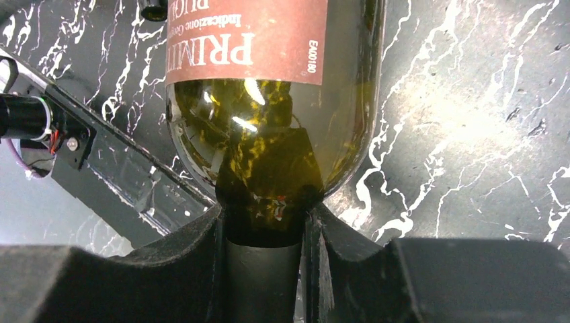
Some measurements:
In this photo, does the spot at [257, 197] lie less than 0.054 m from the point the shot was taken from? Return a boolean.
false
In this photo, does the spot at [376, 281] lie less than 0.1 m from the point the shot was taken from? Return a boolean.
true
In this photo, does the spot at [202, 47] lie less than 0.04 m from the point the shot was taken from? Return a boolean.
false
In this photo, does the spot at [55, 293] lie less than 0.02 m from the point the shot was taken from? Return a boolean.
false
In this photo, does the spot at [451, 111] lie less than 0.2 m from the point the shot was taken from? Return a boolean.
false
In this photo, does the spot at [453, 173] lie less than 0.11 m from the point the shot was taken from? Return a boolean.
false
